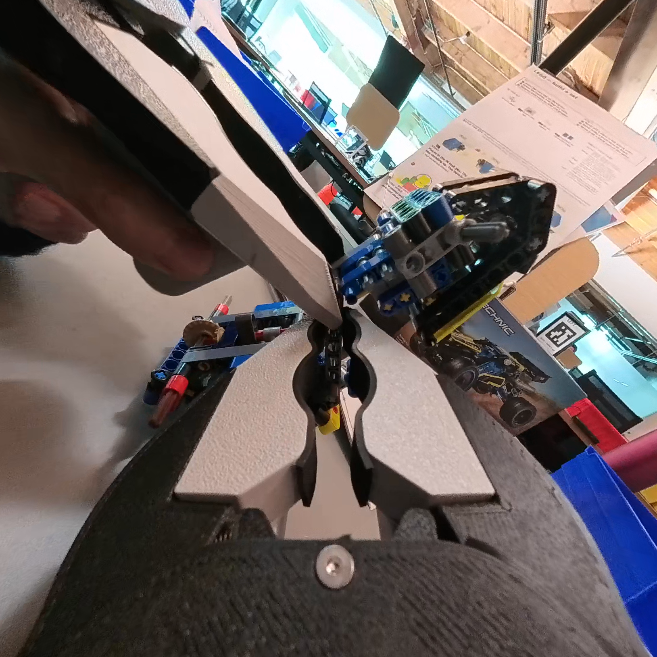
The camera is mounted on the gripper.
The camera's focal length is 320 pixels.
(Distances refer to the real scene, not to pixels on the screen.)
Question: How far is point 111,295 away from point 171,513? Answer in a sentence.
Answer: Between point 111,295 and point 171,513, the distance is 15.8 cm.

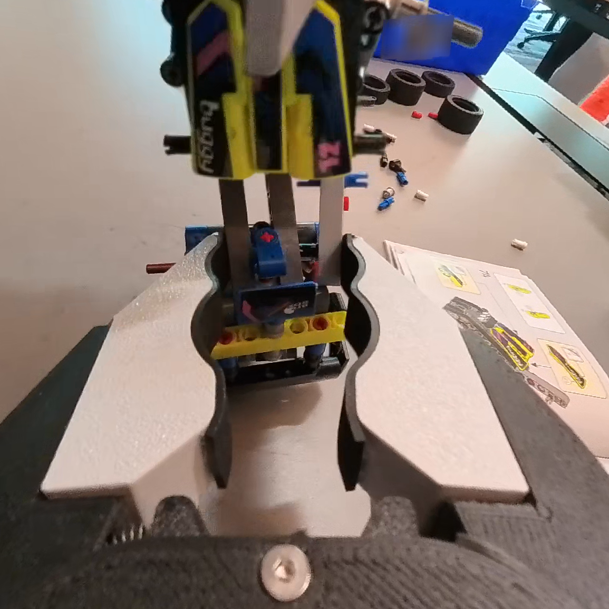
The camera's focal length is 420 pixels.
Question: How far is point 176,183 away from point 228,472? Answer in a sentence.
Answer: Between point 176,183 and point 228,472, the distance is 18.7 cm.

